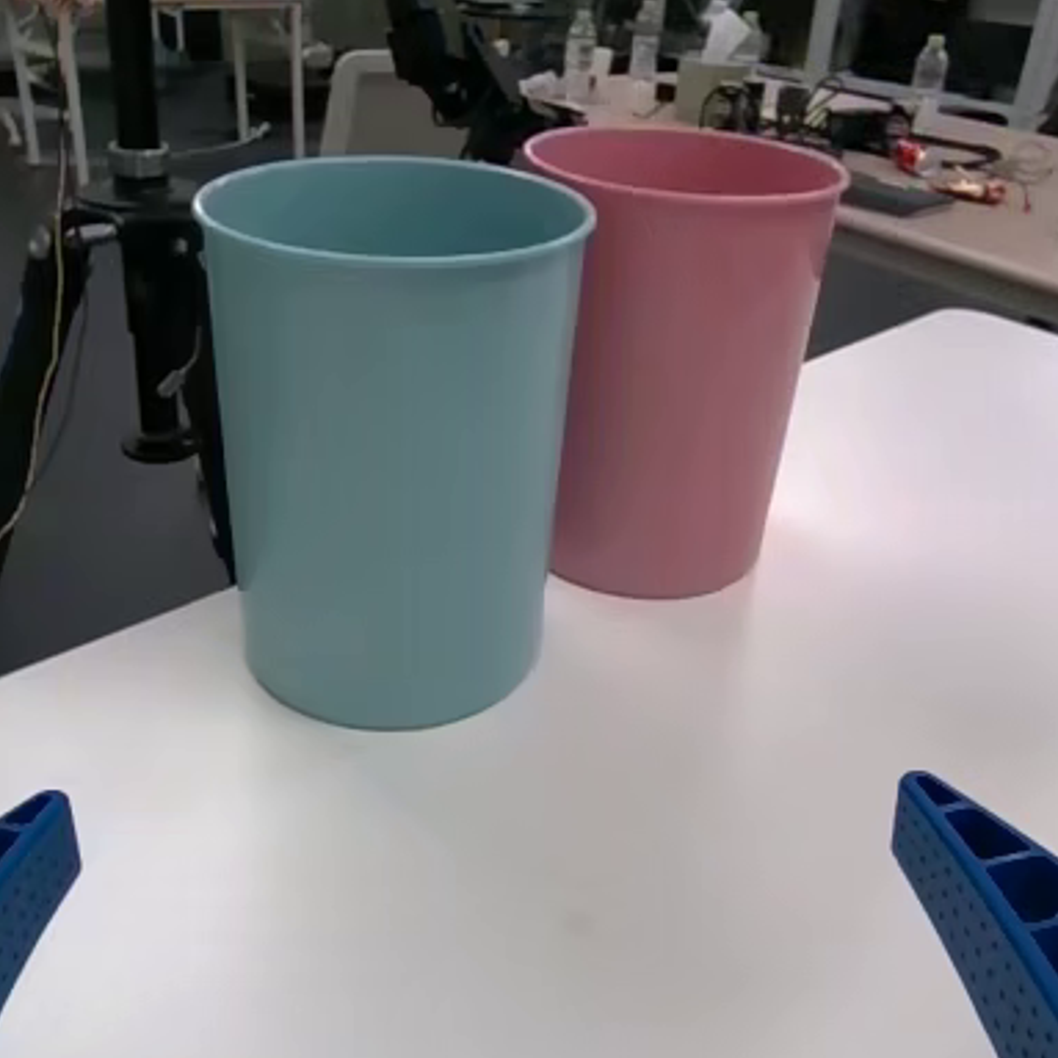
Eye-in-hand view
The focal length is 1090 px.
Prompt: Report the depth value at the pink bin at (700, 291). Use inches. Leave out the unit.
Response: 20

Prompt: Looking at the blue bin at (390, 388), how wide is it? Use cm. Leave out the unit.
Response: 14

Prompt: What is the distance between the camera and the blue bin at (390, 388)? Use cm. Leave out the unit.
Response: 41

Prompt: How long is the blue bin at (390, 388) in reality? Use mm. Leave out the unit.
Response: 268

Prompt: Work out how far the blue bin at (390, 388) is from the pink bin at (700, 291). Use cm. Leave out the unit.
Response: 18

